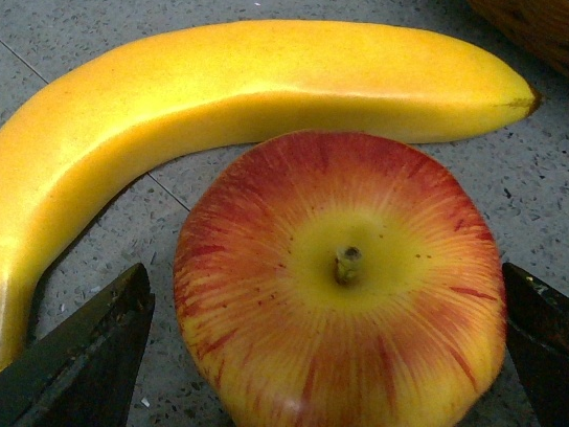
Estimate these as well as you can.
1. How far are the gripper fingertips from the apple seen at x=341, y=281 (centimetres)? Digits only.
2.7
